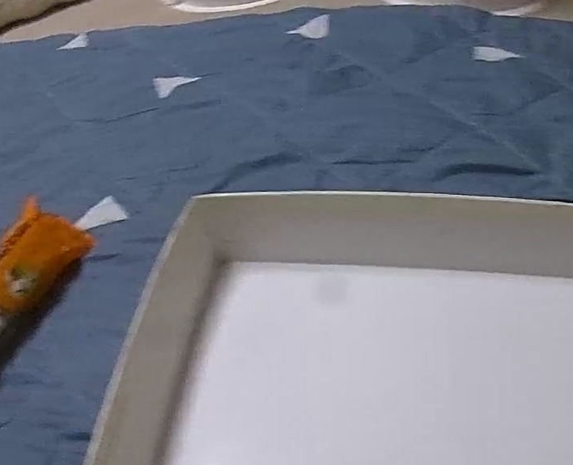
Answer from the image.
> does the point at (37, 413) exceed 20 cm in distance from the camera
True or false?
True
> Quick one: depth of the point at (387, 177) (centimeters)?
Approximately 39.7 cm
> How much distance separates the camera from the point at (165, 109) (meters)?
Approximately 0.501 m
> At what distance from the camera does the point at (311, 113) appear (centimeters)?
Approximately 45.5 cm
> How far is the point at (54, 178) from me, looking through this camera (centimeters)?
Approximately 46.4 cm
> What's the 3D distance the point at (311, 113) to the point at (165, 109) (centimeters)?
Approximately 13.1 cm
